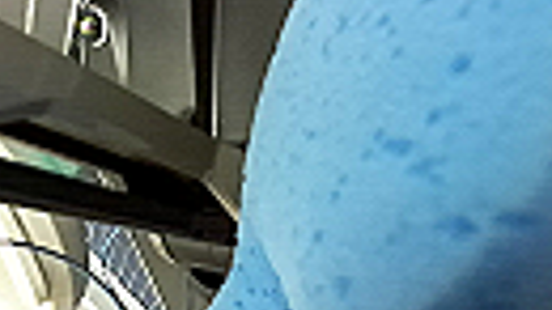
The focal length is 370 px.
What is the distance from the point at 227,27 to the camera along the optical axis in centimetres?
48.9

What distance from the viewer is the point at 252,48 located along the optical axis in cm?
47.4

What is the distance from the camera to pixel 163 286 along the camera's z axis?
0.548 metres

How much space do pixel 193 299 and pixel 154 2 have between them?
1.352 ft

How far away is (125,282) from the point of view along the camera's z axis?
3.897ft

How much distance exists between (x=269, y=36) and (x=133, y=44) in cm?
20.6

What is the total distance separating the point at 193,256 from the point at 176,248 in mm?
23

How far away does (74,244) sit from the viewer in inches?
23.29

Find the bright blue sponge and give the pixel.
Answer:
(452, 155)

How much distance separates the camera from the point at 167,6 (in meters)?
0.492

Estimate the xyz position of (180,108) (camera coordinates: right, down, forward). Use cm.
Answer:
(-12.6, -6.2, 49.8)

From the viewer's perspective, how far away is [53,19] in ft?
3.205

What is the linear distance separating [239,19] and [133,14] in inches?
6.25

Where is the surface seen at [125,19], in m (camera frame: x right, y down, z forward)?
(-0.212, -0.191, 0.533)

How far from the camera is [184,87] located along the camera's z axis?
0.492 m
